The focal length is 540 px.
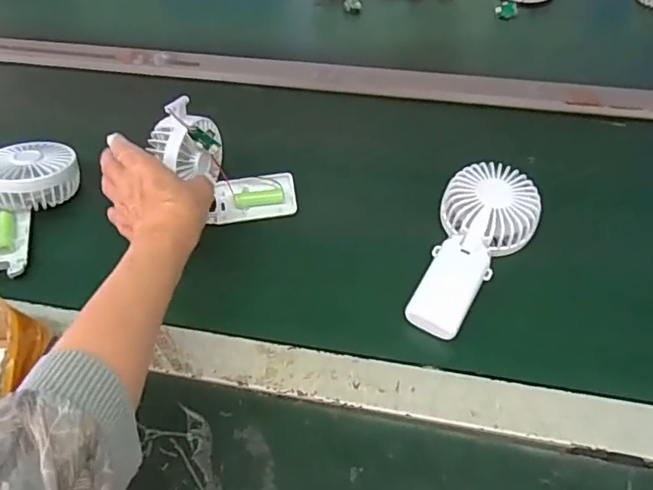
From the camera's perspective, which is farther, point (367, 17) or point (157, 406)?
point (367, 17)

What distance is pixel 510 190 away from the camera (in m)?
0.495

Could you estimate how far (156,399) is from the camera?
424mm

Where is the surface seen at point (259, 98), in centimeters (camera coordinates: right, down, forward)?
(-8.8, -19.2, 69.1)

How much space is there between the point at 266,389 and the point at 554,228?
1.194 feet

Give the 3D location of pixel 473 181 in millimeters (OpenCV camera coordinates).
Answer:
(138, -60, 502)

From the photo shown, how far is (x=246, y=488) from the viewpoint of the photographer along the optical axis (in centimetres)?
38.5

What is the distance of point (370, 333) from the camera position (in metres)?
0.521

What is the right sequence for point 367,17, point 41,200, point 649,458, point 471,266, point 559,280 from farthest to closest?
point 367,17 → point 559,280 → point 41,200 → point 471,266 → point 649,458

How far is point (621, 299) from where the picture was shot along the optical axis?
0.546 m

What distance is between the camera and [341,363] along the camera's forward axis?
17.04 inches

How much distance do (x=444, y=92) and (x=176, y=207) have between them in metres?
0.389

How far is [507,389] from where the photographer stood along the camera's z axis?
1.350 ft

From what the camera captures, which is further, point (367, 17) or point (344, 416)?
point (367, 17)

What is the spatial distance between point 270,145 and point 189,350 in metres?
0.256

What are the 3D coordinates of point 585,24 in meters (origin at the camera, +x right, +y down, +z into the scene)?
(0.392, -0.332, 0.796)

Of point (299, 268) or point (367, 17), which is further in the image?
point (367, 17)

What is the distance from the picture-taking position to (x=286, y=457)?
396 millimetres

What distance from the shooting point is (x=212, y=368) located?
43.7 centimetres

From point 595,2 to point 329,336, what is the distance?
0.668m

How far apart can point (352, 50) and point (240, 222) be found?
46.3 centimetres

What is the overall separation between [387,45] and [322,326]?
0.529 m

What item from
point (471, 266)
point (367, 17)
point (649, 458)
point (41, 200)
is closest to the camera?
point (649, 458)
